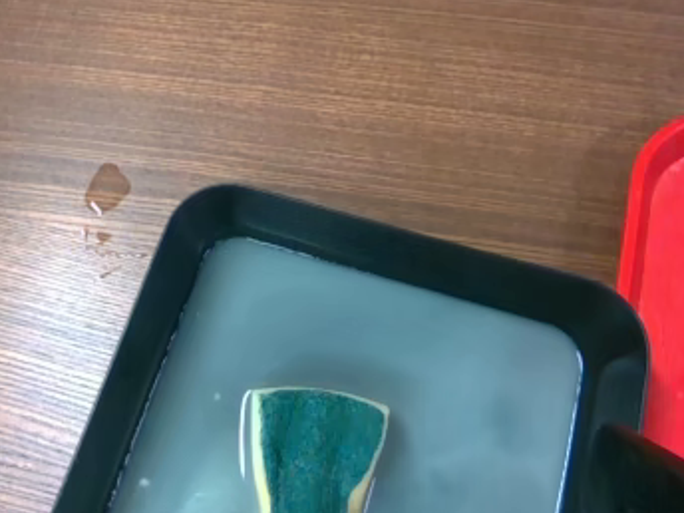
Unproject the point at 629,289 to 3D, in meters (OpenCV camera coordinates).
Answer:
(0.118, 0.013, 0.284)

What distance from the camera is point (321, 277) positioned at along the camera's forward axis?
11.54 inches

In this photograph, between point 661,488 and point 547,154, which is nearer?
point 661,488

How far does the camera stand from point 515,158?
321 millimetres

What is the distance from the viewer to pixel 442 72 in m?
0.338

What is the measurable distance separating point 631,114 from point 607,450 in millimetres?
275

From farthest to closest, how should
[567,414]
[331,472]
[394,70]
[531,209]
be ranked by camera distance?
[394,70] → [531,209] → [567,414] → [331,472]

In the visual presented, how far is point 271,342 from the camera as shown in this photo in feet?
0.927

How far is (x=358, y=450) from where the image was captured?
0.796 ft

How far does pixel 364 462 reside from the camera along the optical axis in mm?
243

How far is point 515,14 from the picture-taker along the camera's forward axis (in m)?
0.351

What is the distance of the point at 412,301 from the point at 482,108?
0.357ft

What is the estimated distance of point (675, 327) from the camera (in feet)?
0.958

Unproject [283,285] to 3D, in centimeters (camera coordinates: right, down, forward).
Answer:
(-2.7, 1.3, 29.1)

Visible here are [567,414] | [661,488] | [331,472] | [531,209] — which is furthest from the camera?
[531,209]

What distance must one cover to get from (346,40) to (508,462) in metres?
0.220

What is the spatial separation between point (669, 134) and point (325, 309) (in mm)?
176

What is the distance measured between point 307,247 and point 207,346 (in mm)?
62

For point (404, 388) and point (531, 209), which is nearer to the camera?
point (404, 388)

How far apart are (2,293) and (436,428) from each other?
0.206 metres

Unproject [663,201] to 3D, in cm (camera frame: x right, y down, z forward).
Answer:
(14.5, -2.5, 31.1)

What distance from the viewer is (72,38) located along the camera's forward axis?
342mm

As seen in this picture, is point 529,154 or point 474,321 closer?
point 474,321
